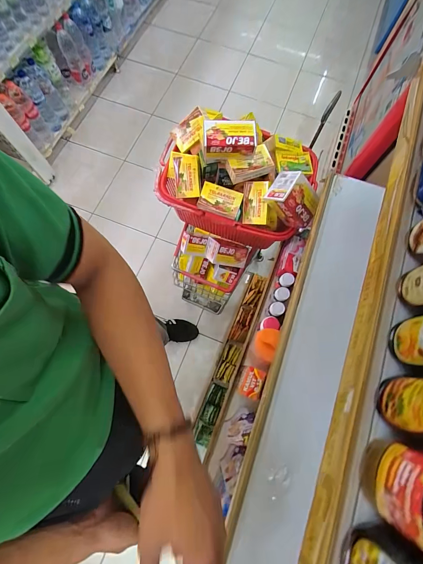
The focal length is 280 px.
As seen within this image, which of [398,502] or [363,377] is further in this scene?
[363,377]

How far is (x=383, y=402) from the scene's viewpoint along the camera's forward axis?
0.233m

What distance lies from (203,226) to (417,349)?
726 mm

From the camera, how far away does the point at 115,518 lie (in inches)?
18.05

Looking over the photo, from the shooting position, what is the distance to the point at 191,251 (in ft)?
2.969

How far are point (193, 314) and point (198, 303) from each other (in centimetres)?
14.2

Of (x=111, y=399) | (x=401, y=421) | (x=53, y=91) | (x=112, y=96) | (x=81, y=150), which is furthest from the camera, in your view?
(x=112, y=96)

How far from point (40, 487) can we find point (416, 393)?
1.183 feet

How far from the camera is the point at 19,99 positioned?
1463 mm

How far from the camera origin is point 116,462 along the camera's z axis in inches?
16.45

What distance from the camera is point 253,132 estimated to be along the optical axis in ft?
1.962

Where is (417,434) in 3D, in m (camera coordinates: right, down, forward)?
(0.144, 0.106, 0.201)

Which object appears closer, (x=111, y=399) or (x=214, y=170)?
(x=111, y=399)

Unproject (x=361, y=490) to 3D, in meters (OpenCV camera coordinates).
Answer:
(0.119, 0.164, 0.228)

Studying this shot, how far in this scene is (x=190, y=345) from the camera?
1434 mm

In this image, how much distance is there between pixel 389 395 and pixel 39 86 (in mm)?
2108

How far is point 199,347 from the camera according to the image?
1.434 metres

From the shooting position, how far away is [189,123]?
70.3 centimetres

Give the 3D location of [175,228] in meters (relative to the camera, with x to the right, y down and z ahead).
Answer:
(-0.207, -0.313, 1.580)

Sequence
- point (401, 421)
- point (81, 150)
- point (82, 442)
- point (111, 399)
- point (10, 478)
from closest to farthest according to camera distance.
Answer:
point (401, 421) → point (10, 478) → point (82, 442) → point (111, 399) → point (81, 150)

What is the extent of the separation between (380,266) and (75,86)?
2.461 m

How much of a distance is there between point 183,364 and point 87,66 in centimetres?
207.6

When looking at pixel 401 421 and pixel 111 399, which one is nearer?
pixel 401 421
